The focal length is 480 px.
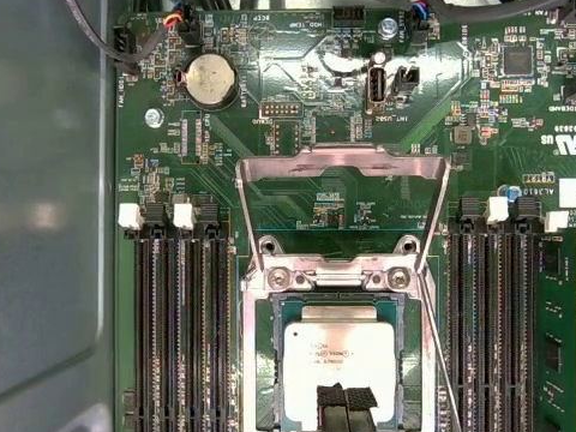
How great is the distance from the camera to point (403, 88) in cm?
18.3

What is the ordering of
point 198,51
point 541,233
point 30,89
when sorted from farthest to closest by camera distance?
point 198,51, point 541,233, point 30,89

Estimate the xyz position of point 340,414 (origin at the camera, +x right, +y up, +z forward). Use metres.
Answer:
(0.015, -0.058, 0.136)

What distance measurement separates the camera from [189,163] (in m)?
0.194

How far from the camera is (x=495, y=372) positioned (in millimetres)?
180

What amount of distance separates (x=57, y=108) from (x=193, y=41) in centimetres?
6.0

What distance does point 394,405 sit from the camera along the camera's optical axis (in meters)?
0.179

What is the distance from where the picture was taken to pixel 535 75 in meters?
0.184

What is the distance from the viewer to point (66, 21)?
0.166 metres

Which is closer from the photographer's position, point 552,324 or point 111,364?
point 552,324

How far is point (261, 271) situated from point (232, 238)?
0.73 inches

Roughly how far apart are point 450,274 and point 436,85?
2.96 inches

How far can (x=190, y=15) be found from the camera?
181 mm

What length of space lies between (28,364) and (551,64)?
0.214 m

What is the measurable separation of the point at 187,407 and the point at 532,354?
0.136 meters

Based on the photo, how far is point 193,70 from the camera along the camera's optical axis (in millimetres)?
189

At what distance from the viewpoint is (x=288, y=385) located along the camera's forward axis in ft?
0.595

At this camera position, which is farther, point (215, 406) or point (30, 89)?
point (215, 406)

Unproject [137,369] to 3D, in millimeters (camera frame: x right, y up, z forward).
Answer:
(-60, -61, 191)

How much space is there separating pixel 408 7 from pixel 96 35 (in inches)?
4.37

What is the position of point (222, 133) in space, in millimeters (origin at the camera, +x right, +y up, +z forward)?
(-26, 33, 194)

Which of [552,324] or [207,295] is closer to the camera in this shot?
[552,324]

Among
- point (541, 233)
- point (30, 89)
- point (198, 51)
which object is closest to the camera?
point (30, 89)
